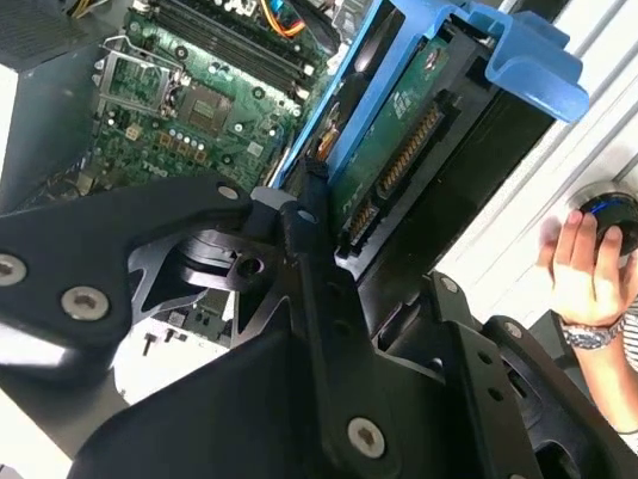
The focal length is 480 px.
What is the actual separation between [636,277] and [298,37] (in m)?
0.405

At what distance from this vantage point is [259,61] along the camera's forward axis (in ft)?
1.329

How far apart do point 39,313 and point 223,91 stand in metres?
0.397

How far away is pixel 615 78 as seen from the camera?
42.2cm

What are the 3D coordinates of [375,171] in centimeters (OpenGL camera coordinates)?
(1.4, 1.7, -12.1)

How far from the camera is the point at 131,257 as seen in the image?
0.082 m

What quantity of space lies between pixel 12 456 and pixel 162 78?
40.7 cm

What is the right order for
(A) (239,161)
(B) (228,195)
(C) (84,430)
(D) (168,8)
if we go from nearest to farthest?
(C) (84,430)
(B) (228,195)
(D) (168,8)
(A) (239,161)

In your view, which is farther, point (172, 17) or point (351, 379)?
point (172, 17)

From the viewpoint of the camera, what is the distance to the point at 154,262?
0.094 meters

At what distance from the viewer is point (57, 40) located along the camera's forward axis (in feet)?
1.137

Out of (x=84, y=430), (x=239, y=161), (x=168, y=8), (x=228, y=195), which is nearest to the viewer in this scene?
(x=84, y=430)

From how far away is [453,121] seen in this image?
0.343ft

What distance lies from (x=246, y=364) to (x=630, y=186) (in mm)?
524

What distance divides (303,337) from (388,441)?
21mm

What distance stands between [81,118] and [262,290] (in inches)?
15.53

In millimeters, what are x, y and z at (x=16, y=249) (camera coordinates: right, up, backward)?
(-44, -1, -69)

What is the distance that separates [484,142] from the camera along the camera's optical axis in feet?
0.346

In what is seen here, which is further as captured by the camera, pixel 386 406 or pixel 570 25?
pixel 570 25

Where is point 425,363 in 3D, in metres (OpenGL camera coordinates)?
(0.023, -0.027, -0.103)

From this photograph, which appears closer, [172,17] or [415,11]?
[415,11]

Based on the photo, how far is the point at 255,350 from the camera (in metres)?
0.078

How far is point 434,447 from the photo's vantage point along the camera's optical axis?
7.6 centimetres
